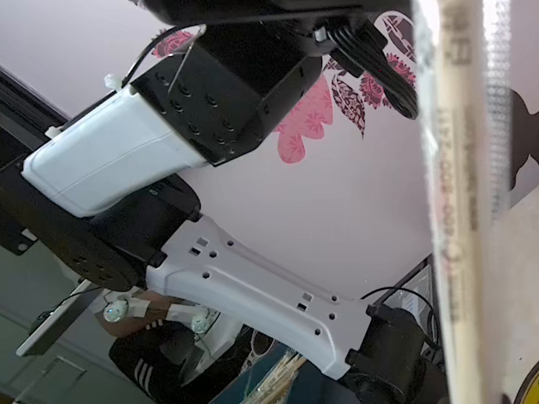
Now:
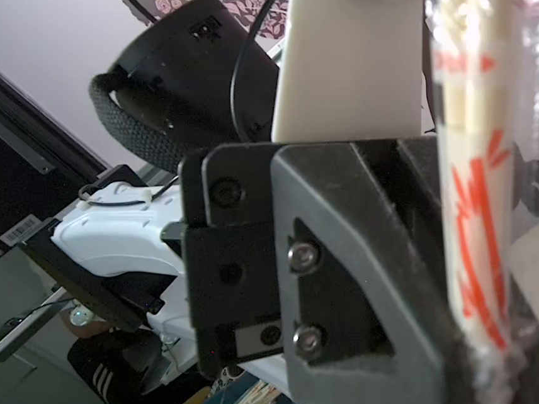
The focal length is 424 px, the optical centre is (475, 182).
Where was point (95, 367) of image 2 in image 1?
[135, 362]
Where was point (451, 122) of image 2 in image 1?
moved
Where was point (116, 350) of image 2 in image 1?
[153, 345]
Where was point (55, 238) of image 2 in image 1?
moved
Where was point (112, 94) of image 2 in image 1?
moved
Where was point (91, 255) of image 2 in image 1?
moved
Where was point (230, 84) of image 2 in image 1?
moved
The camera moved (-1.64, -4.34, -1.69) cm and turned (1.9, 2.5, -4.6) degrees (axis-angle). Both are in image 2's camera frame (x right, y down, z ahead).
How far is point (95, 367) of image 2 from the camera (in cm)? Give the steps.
Same point in image 1: (135, 362)
Lens distortion: small, but non-square pixels can throw off triangulation
Depth: about 137.7 cm
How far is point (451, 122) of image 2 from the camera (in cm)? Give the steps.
Same point in image 1: it moved, so can't triangulate
Depth: about 6.3 cm
